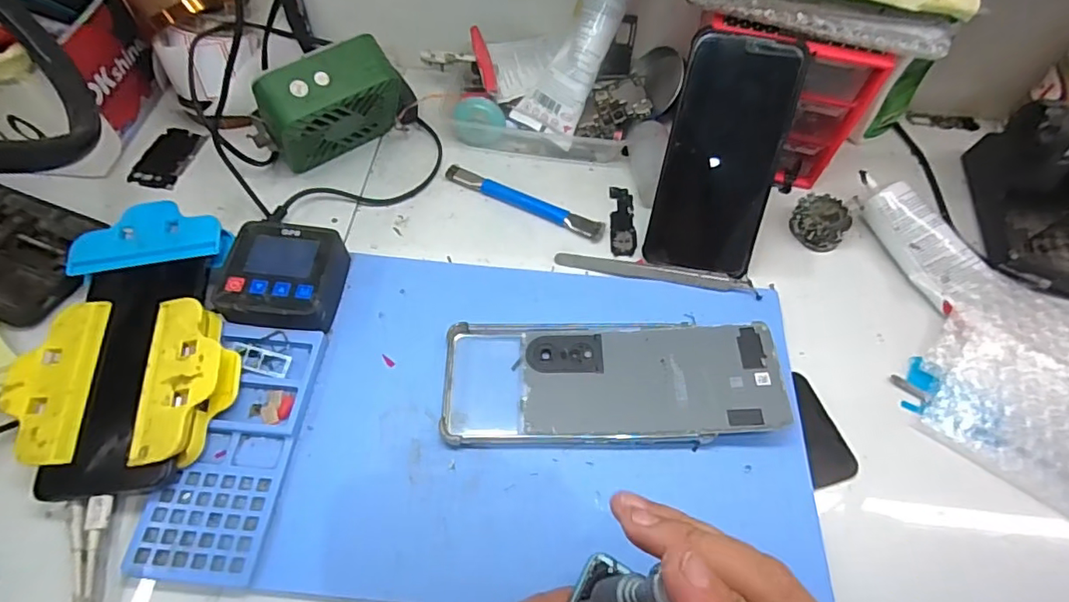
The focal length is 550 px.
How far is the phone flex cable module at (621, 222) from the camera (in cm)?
44.6
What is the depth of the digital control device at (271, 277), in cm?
37.7
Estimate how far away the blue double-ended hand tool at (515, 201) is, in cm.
44.9
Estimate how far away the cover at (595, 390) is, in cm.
35.3
